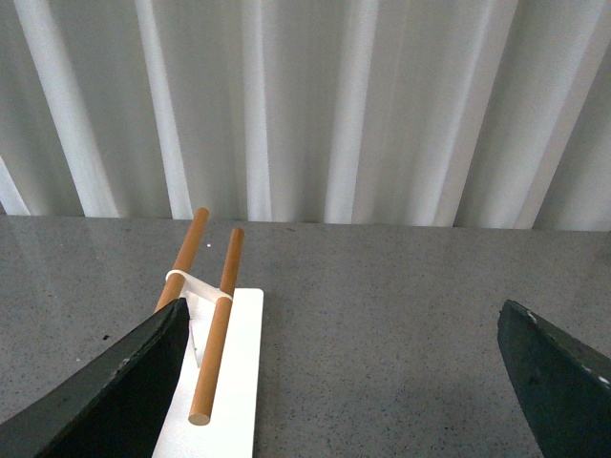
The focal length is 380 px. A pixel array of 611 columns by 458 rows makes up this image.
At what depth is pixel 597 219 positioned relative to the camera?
72.4cm

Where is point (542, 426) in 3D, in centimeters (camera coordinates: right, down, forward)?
(5.3, 4.3, 8.4)

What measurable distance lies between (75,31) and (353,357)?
578mm

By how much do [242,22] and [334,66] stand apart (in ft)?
0.473

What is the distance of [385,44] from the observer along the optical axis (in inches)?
20.98

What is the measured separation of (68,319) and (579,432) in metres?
0.539

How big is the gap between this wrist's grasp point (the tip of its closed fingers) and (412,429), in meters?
0.329

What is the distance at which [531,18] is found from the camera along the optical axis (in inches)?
21.39

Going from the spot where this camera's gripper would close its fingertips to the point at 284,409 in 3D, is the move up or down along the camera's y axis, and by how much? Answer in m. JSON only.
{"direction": "down", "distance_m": 0.154}

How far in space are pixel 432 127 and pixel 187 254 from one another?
0.461 meters

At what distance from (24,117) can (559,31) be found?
0.831 metres

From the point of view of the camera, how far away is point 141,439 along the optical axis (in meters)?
0.078

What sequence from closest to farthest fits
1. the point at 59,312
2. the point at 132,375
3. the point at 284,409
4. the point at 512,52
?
the point at 132,375, the point at 284,409, the point at 59,312, the point at 512,52

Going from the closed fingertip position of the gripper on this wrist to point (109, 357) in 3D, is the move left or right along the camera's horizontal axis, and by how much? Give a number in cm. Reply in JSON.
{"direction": "left", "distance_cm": 4.7}

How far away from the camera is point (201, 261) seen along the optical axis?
0.590 metres

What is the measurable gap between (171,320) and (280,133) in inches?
21.46

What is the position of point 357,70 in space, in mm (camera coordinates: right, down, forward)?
(75, -236, 545)

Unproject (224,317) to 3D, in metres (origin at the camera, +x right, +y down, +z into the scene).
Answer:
(-0.070, 0.072, 0.330)

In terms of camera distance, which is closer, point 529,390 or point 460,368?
point 529,390

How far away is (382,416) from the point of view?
37.9 centimetres

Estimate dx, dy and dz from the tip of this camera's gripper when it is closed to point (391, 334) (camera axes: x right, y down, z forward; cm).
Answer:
(9.9, 10.3, 37.3)

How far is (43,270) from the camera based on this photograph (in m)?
0.557

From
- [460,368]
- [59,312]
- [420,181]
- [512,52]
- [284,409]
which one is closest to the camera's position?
[284,409]

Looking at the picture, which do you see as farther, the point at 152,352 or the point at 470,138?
the point at 470,138

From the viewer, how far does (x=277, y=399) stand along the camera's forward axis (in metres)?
0.390

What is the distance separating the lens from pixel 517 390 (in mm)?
92

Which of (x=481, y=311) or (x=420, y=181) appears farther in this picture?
(x=420, y=181)
